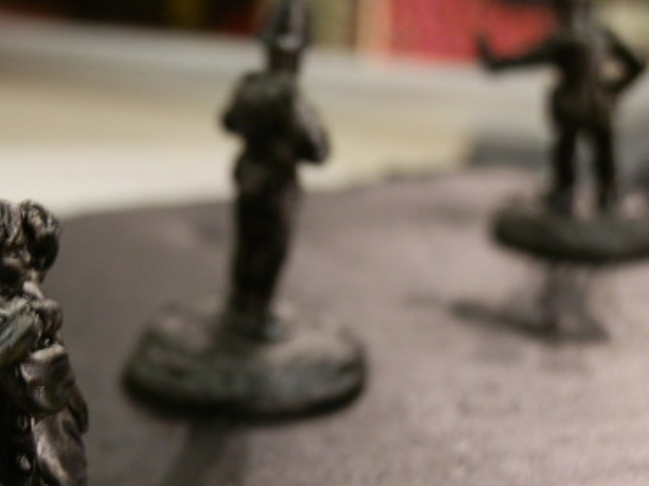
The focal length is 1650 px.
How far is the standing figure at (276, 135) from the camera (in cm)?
16.5
